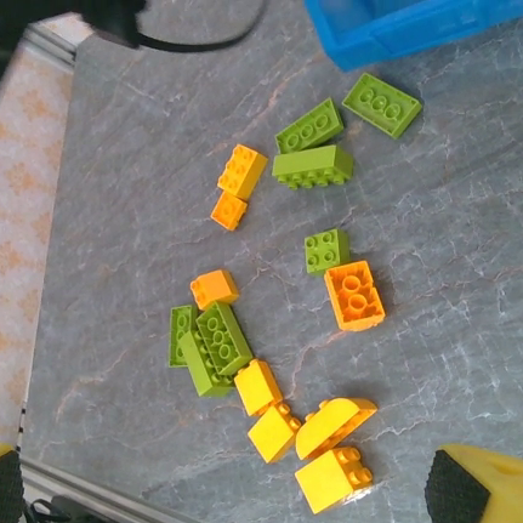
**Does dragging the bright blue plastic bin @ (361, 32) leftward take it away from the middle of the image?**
No

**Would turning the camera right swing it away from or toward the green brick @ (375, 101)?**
Toward

